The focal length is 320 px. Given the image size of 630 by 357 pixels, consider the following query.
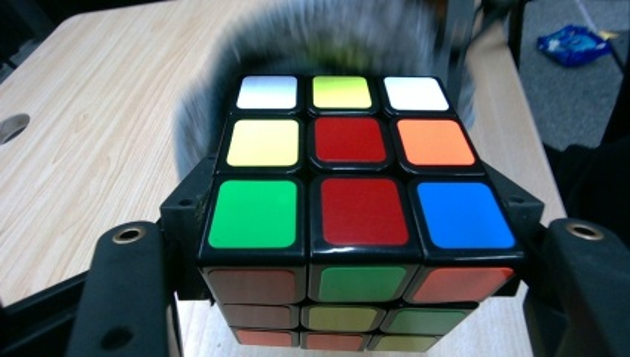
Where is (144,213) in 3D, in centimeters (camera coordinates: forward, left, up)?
(25.1, 13.3, -2.7)

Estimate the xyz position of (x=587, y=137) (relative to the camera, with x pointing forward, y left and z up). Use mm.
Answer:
(957, -815, 123)

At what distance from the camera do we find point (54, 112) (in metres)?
0.360

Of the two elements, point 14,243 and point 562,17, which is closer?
point 14,243

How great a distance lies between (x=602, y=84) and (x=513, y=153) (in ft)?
3.982

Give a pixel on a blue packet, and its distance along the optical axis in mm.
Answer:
[575,45], 1131 mm

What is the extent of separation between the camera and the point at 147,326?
1.96 inches

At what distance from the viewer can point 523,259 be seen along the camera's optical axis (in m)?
0.063

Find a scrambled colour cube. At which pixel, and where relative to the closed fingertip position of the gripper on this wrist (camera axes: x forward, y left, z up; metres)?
[349,201], offset (-0.041, 0.002, -0.003)

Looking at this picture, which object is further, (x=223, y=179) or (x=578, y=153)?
(x=578, y=153)

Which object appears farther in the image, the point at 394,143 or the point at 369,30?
the point at 369,30

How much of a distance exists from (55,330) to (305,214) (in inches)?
2.15

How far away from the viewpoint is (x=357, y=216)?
0.068 metres

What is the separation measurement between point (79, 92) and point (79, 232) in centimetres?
20.8

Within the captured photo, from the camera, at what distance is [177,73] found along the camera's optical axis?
357mm

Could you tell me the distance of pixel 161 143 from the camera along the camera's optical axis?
295mm

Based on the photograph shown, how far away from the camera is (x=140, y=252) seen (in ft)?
0.218

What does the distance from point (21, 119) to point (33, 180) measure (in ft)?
0.386

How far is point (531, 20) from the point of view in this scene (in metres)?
1.326
